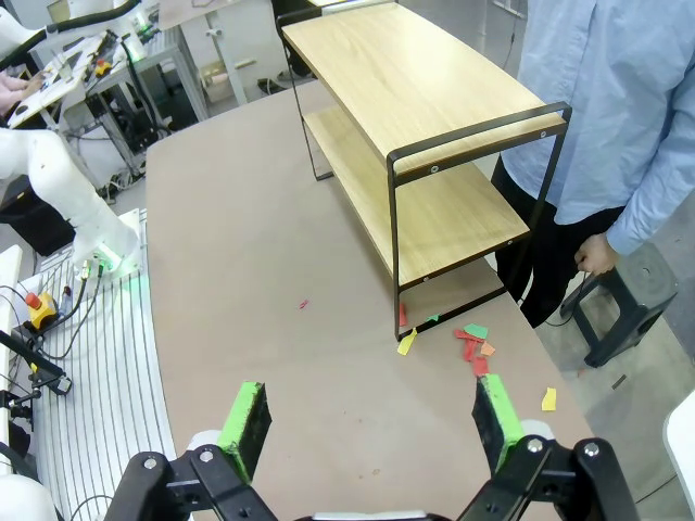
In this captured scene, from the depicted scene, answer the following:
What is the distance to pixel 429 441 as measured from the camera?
1.660 feet

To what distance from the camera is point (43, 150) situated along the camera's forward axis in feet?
2.009

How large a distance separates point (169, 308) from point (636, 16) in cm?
86.8

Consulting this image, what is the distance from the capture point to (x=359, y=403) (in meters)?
0.550

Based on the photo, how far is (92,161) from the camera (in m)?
2.178

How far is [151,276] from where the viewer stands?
28.73 inches

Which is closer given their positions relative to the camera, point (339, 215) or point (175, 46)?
point (339, 215)

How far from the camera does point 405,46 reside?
1.451ft

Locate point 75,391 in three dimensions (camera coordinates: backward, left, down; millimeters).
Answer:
(-755, 655, 293)

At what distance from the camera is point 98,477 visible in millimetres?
637

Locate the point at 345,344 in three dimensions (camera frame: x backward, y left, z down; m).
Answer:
(-0.604, 0.001, 0.117)

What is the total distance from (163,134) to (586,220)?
7.824 ft

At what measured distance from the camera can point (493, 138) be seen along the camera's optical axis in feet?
1.066

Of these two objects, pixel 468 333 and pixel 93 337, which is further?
pixel 93 337

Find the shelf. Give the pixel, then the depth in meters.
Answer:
(425, 98), 0.371 meters

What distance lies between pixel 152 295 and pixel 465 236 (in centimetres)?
58.3

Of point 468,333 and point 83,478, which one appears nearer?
point 468,333

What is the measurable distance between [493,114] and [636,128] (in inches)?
11.32
